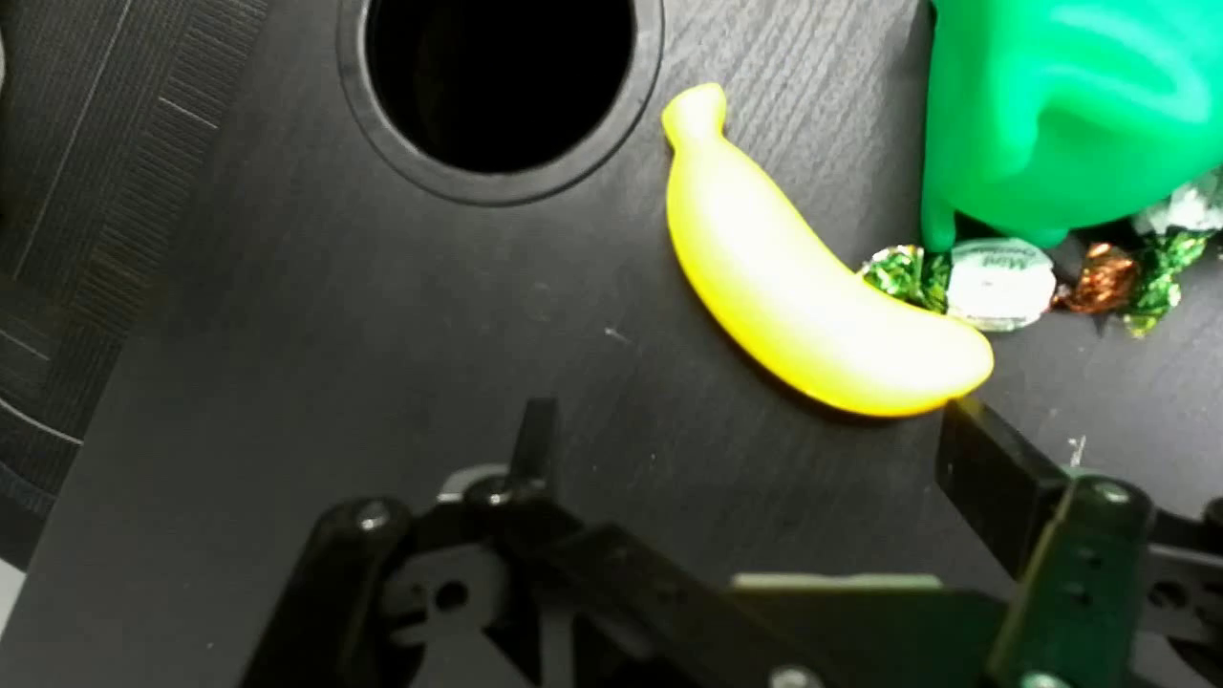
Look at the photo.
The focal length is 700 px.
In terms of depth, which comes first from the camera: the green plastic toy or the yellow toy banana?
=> The green plastic toy.
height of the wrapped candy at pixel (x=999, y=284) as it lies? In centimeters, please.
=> ~1.6 centimetres.
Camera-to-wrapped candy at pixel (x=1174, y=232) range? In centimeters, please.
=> ~15.9 centimetres.
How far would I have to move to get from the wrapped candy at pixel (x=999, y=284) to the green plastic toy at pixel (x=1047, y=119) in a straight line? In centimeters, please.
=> ~4.7 centimetres.
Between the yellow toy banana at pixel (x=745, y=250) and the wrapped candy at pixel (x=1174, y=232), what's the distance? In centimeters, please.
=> ~9.6 centimetres.
